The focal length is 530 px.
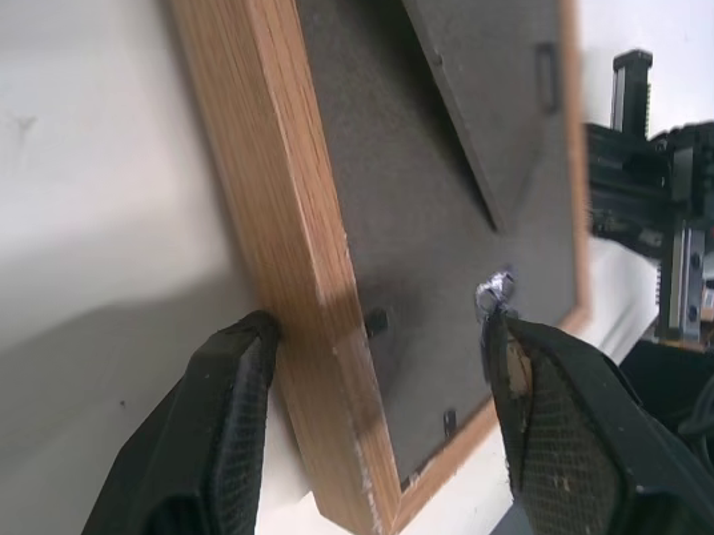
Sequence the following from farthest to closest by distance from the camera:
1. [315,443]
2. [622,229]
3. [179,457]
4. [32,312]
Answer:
[622,229], [315,443], [32,312], [179,457]

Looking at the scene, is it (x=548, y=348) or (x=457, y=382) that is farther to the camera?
(x=457, y=382)

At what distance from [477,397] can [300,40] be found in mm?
107

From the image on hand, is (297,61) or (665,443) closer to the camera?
(665,443)

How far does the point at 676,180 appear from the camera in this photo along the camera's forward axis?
236 millimetres

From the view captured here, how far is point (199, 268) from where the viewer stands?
10.4cm

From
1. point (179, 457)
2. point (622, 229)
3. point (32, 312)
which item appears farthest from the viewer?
point (622, 229)

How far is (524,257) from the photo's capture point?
0.166 m

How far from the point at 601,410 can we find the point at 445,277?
0.067 meters

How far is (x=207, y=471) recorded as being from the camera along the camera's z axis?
61 mm

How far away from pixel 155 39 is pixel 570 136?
152mm

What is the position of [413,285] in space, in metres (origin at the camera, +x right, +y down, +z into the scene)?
(0.013, 0.004, 0.122)

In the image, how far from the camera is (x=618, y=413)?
0.067 m

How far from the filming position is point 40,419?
0.283 feet

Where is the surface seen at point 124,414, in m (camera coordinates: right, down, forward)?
(-0.044, 0.028, 0.096)

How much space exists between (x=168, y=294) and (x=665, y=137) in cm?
23.5

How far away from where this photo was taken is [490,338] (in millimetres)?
92

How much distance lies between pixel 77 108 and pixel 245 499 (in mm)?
70

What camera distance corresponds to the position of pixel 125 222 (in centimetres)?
9.4

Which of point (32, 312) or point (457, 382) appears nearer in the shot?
point (32, 312)

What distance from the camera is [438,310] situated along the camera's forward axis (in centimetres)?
13.1

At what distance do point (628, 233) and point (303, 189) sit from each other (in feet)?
0.702

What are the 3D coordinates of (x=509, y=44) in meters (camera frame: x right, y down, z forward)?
(0.040, -0.059, 0.141)
